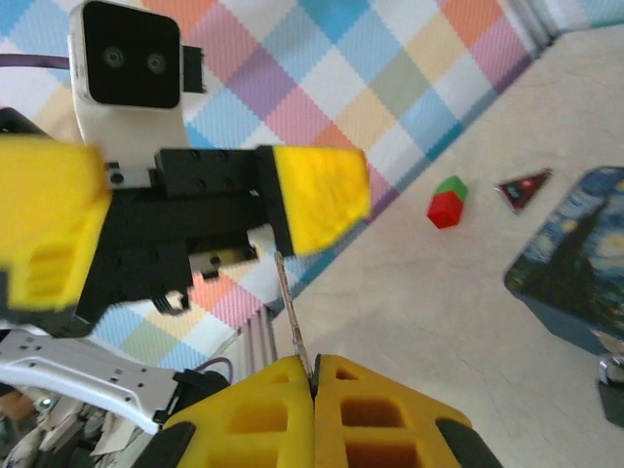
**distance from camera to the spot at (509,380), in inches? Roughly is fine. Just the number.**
13

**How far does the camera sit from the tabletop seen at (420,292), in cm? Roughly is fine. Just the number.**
48

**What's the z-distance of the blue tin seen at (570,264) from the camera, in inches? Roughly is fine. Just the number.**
11

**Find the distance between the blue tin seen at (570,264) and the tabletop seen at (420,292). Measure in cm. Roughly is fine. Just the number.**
22

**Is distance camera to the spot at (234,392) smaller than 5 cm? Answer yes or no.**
No.

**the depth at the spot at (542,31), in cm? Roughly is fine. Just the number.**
68

